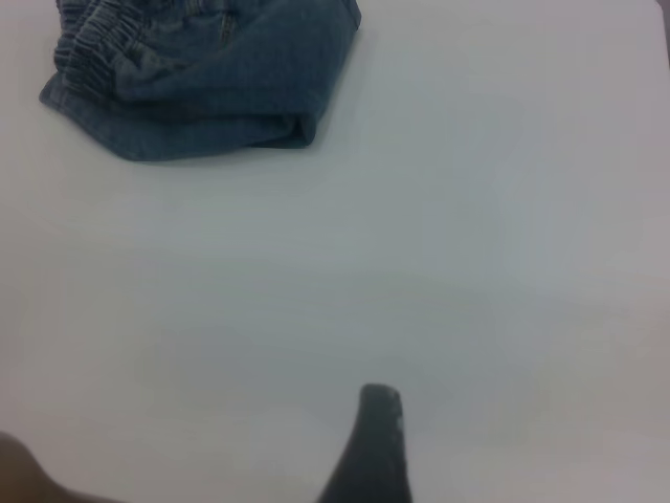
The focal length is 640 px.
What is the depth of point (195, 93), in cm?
53.7
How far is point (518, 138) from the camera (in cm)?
53.7
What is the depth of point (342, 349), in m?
0.437
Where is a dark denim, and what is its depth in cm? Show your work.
Location: (165, 79)
Opposite edges: (50, 80), (335, 80)
Span in the image = 335 − 50 = 285 px
Real span ≈ 25.8 cm
Distance from the camera = focal length × real span / span in the image = 640 × 25.8 / 285 = 57.9 cm
